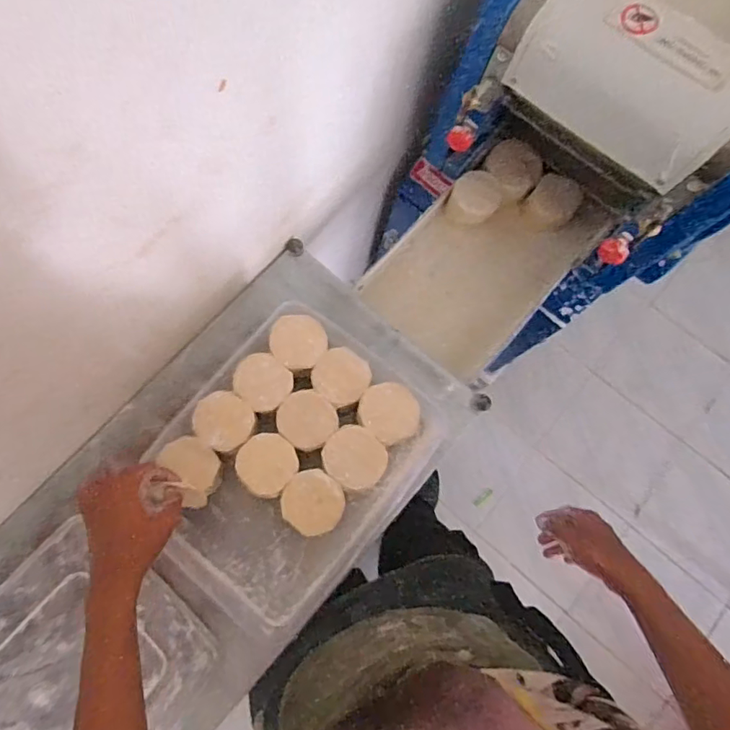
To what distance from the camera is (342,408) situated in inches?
27.68

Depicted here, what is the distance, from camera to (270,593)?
675mm

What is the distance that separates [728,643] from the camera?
1.563m

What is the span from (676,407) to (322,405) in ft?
4.574

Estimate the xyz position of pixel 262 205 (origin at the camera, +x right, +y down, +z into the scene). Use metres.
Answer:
(-0.137, -0.207, 0.641)

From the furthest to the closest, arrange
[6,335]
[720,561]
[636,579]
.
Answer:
[720,561] > [636,579] > [6,335]

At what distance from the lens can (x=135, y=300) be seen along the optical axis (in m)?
0.535

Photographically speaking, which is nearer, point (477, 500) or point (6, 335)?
point (6, 335)

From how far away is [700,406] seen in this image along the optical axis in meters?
1.677

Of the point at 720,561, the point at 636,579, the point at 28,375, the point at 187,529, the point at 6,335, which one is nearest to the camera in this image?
the point at 6,335

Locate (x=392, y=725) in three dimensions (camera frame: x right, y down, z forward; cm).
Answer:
(1.5, 25.3, 37.9)

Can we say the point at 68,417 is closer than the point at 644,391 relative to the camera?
Yes

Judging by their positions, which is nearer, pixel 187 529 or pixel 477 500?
pixel 187 529

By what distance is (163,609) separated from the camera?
2.110 feet

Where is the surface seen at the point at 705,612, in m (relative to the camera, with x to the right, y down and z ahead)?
(0.913, 0.669, 1.569)

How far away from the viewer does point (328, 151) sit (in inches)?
27.87

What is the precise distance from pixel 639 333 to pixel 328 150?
125.6 centimetres

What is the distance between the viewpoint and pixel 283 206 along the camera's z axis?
699 millimetres

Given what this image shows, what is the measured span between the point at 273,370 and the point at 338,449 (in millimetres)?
138

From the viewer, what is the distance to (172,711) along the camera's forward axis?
0.607 meters

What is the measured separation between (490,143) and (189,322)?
57.4 cm

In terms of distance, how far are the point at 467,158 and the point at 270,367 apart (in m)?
0.469

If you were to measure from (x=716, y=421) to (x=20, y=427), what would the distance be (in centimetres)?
194.1
